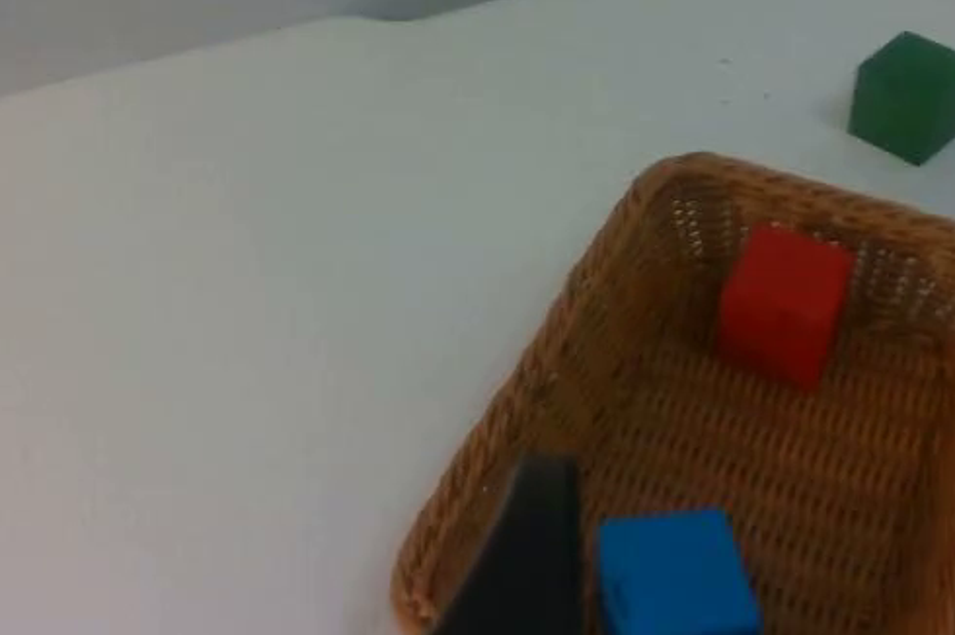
Estimate how far from the lens the basket is. Measure in inches. A rough figure will do. 20 in.
which is nearer, the green cube near [915, 98] or the red cube near [784, 302] The red cube.
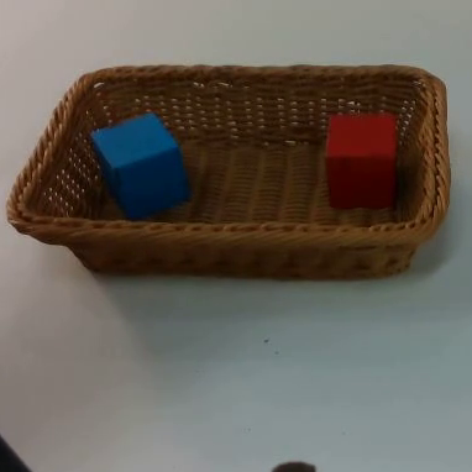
Estimate how far from the lens the basket is. Measure in inches. A rough figure will do. 19 in.
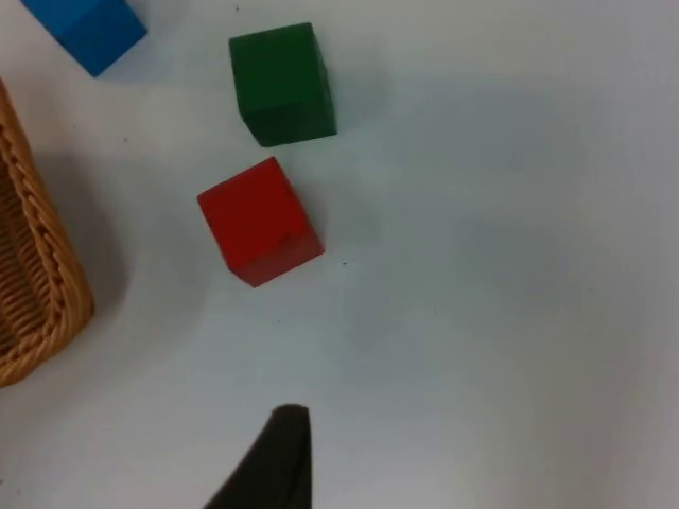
Estimate how far from the lens the green cube near [280, 82] is. Measure in inches. A rough figure will do. 15 in.
